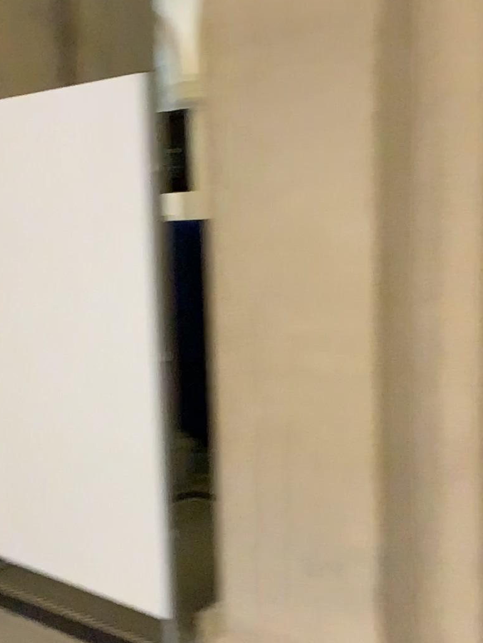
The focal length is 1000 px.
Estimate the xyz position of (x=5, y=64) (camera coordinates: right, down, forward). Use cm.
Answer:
(-108, -118, 459)

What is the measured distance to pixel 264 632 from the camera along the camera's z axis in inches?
108

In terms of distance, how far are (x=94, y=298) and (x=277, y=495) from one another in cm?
107

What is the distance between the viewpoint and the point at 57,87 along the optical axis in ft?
15.1

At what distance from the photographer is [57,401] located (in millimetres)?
3570

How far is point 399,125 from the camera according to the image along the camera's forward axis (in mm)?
2494

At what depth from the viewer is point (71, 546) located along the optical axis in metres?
3.62

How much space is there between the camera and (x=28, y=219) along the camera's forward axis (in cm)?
358

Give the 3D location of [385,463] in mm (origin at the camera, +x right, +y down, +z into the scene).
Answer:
(366, 360, 2545)

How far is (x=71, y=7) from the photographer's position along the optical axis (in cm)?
484

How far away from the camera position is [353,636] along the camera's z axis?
2.53 metres

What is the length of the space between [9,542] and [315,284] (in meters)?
2.05

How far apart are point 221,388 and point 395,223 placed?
652 millimetres

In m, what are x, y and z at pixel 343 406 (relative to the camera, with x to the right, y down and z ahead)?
(0.25, 0.21, 2.48)

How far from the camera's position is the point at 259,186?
8.47 feet
